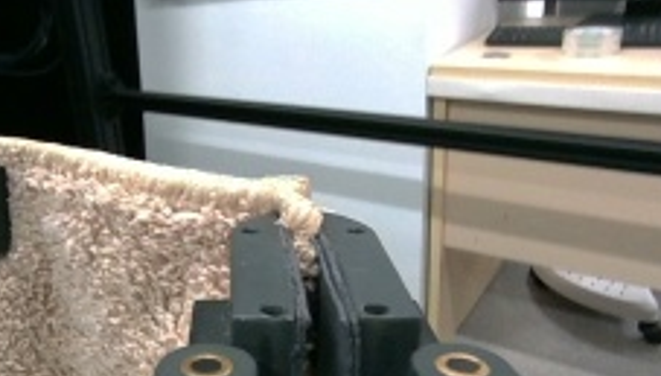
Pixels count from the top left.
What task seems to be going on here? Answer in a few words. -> Handling or hanging a towel
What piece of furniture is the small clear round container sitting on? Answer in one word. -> Desk
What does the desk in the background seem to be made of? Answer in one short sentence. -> It seems to be made of light-coloured wood or wood laminate.
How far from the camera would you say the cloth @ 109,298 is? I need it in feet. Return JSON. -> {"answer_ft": 0.5}
